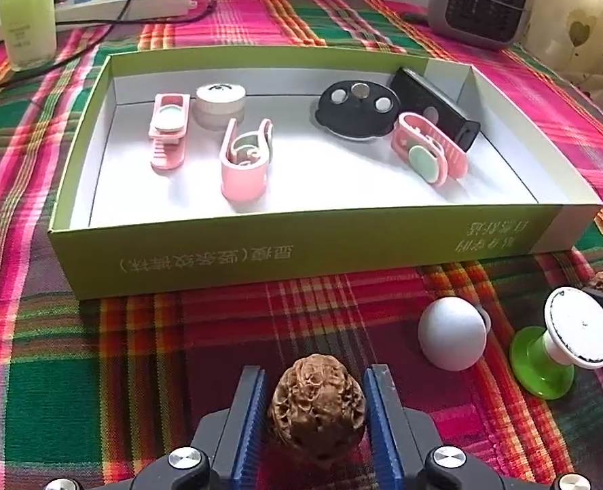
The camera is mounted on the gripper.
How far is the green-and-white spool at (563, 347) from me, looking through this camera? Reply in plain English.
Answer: Roughly 0.117 m.
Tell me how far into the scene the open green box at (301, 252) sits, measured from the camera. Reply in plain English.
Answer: Looks like 0.147 m.
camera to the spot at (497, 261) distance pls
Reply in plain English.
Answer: That's 0.180 m.
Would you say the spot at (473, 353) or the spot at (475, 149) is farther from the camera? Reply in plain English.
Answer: My answer is the spot at (475, 149).
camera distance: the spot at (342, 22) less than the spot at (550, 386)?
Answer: no
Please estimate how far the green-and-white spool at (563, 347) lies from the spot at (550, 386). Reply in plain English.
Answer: It's about 0.029 m.
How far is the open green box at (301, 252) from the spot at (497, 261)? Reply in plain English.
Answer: The distance is about 0.097 m.
